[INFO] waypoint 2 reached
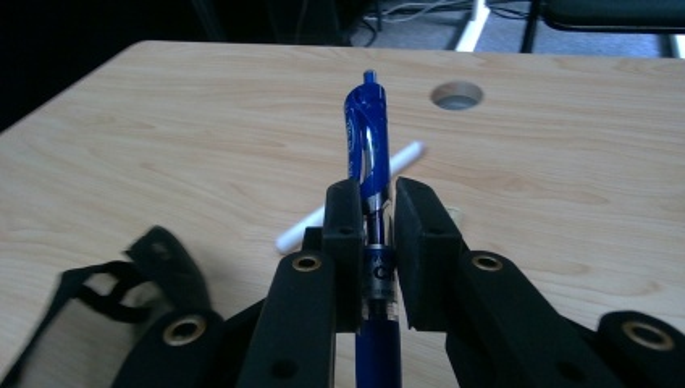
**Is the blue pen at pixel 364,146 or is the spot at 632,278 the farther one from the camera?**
The spot at 632,278.

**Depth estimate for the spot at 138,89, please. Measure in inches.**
18.8 in.

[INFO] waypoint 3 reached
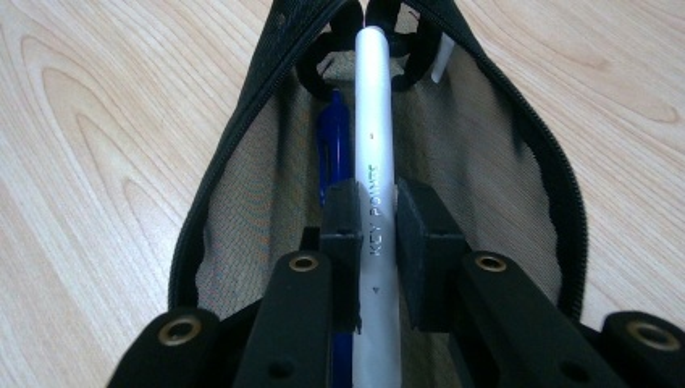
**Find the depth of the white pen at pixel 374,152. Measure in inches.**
4.3 in.

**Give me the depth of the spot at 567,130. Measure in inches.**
6.8 in.

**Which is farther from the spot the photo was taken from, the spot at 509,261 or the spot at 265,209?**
The spot at 265,209.

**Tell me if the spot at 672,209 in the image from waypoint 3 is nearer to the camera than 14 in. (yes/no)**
Yes.

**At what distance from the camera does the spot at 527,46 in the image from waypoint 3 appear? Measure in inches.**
7.4 in.

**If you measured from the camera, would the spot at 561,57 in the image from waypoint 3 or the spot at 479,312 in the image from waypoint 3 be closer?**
The spot at 479,312 in the image from waypoint 3.

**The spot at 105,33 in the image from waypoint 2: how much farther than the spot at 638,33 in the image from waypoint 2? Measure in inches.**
12.7 in.

